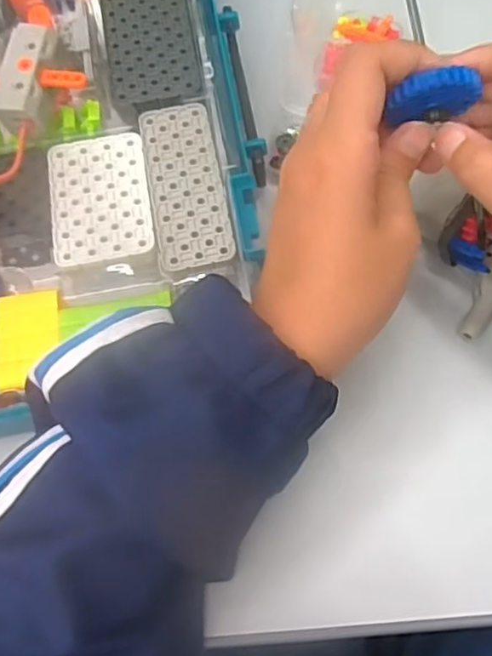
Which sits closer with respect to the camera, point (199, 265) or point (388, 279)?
point (388, 279)

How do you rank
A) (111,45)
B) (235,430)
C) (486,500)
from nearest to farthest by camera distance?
(235,430)
(486,500)
(111,45)

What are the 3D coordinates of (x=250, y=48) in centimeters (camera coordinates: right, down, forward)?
(0.6, -19.0, 42.7)

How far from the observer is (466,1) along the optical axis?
46.4 cm

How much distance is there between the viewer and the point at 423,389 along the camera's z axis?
31.8 centimetres

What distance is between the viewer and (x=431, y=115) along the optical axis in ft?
0.81

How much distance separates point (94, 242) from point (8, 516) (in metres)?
0.14

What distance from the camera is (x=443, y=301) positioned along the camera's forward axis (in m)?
0.34

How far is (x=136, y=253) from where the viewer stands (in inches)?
12.64

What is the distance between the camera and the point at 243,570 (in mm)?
292

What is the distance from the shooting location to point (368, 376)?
32.5cm

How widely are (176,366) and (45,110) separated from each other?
189 millimetres

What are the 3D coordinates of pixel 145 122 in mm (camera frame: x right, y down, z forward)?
(-52, -112, 349)

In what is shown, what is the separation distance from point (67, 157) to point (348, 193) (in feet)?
0.60

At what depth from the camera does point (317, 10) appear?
42.2 cm

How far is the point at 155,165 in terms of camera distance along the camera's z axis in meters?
0.34

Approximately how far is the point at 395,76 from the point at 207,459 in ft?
0.53

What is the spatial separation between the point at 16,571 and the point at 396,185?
0.21 meters

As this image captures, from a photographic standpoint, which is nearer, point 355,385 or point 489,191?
point 489,191

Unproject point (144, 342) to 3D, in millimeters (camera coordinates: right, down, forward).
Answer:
(-37, 6, 239)

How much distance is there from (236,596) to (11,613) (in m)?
0.10

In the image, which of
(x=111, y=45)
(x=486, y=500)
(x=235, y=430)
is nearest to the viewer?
(x=235, y=430)

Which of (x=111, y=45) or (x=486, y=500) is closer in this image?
(x=486, y=500)
